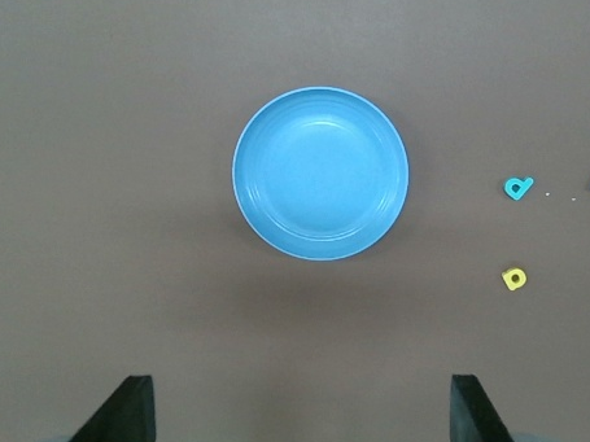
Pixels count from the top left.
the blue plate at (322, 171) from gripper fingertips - 42.7cm
